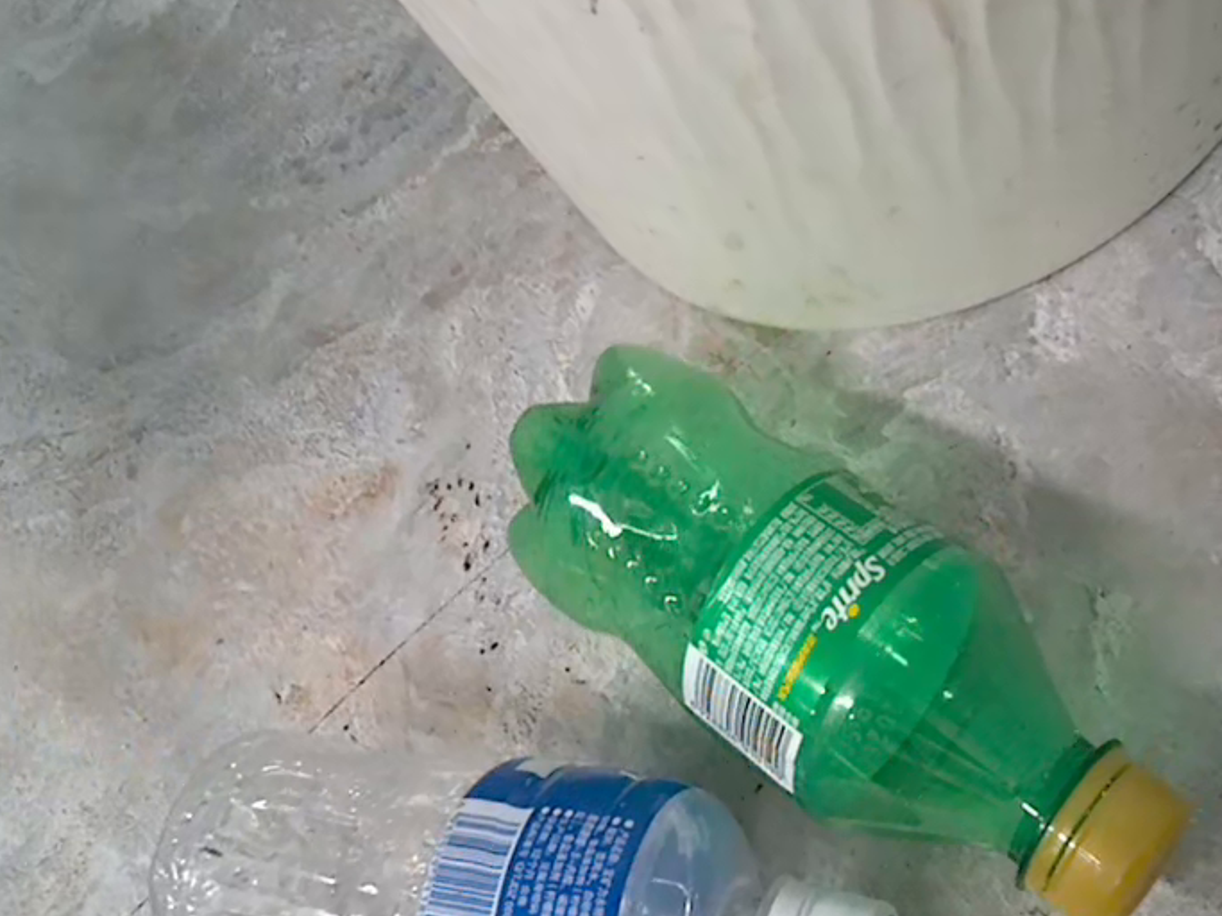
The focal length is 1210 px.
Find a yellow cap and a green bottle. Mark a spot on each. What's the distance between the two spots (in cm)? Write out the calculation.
Yellow cap: at (1104, 848), depth ≈ 21.4 cm
Green bottle: at (841, 641), depth ≈ 22.6 cm
Difference in the image plane ≈ 5.7 cm
Depth difference = 22.6 - 21.4 = 1.2 cm
Total distance = sqrt(difference in the image plane^2 + depth difference^2) = sqrt(5.7^2 + 1.2^2) = 5.8 cm
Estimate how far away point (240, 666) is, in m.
0.355
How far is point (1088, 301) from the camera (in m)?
0.295
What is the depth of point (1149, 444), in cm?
27.9
